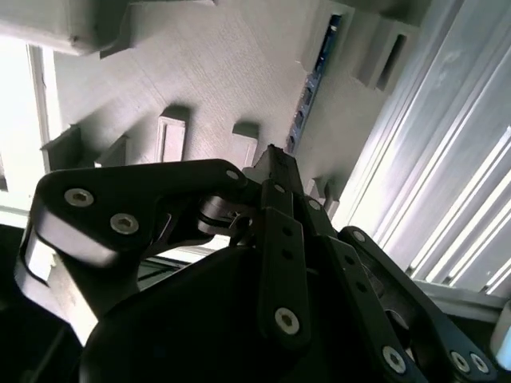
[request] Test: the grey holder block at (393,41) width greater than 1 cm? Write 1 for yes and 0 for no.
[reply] 1
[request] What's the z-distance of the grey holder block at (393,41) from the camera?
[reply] 16.1 cm.
